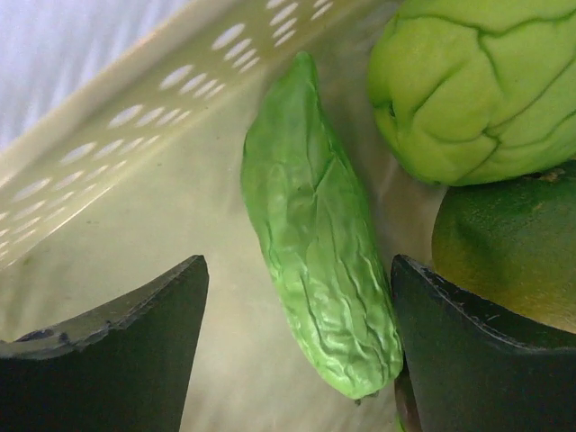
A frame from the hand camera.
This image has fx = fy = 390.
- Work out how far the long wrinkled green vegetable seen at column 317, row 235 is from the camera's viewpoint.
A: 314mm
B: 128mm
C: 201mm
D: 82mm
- B
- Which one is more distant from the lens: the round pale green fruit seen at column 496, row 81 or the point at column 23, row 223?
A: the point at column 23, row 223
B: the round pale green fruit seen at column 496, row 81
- A
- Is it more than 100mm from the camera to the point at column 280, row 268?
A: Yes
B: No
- A
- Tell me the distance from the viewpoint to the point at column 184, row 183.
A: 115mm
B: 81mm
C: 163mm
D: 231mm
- C
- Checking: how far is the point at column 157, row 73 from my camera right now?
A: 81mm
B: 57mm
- A
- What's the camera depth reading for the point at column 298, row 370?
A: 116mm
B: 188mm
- B
